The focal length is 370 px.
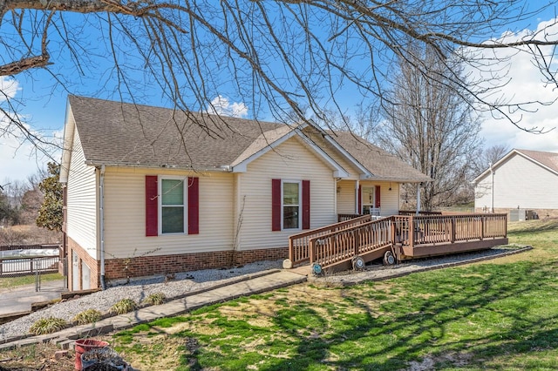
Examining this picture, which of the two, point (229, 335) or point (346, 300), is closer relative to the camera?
point (229, 335)

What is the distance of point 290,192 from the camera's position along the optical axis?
13539 mm

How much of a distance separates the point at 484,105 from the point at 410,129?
16462mm

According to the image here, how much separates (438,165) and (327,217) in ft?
31.7

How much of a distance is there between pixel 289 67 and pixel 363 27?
44.4 inches

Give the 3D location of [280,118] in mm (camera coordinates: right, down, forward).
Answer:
(20, -1009, 5504)

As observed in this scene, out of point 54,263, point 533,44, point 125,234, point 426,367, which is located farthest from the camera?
point 54,263

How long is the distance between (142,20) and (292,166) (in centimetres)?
866

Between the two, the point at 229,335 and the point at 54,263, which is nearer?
the point at 229,335

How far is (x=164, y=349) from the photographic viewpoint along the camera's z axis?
5.94 m

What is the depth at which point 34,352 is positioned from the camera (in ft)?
18.6

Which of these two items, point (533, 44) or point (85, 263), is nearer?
point (533, 44)

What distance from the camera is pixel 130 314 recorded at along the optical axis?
775cm

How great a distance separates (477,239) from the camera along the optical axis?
13812 mm

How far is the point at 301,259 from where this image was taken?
11406mm

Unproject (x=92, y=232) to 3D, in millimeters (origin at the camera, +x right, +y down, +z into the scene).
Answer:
(-5636, 1439, 11156)

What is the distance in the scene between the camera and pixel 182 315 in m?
7.61

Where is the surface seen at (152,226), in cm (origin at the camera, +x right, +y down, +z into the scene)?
(-379, 124, 1100)

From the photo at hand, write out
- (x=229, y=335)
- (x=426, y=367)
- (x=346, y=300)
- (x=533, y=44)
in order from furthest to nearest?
1. (x=346, y=300)
2. (x=229, y=335)
3. (x=426, y=367)
4. (x=533, y=44)

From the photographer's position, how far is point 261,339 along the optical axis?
6227 mm

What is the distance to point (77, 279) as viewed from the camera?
51.7 feet

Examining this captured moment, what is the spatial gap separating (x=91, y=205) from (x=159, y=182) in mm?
2223

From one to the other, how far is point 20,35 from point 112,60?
117cm
